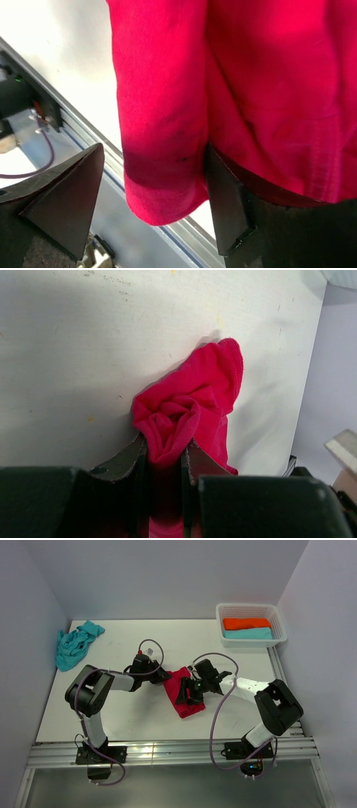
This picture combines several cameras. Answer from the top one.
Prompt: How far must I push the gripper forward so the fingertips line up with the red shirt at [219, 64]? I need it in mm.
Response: 29 millimeters along the approach axis.

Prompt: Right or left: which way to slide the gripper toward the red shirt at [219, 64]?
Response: Should be right.

